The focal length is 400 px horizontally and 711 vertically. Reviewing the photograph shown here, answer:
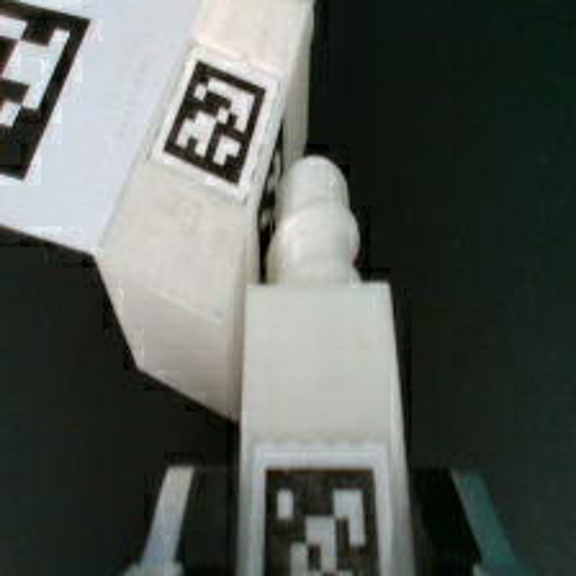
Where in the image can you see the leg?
(320, 387)

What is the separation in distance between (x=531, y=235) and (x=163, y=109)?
0.363ft

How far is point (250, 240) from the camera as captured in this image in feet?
0.298

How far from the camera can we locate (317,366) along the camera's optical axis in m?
0.074

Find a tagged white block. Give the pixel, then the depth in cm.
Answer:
(176,271), 8.5 cm

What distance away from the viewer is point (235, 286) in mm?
86

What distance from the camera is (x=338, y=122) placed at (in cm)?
14.1

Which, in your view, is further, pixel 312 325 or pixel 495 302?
pixel 495 302

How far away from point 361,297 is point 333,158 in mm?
63

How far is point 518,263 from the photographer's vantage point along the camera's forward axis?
123 millimetres

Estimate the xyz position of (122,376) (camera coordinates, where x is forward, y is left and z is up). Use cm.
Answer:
(11.0, 4.6, -1.4)

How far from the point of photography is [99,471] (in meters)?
0.102

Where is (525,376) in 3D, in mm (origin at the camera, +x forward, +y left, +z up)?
(112, -64, -14)

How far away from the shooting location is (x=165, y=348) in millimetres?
97

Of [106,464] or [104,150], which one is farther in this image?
[104,150]

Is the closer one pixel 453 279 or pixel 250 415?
pixel 250 415

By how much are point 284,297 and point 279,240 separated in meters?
0.013

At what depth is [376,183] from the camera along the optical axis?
0.436 ft

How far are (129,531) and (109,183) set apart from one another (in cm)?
6.4
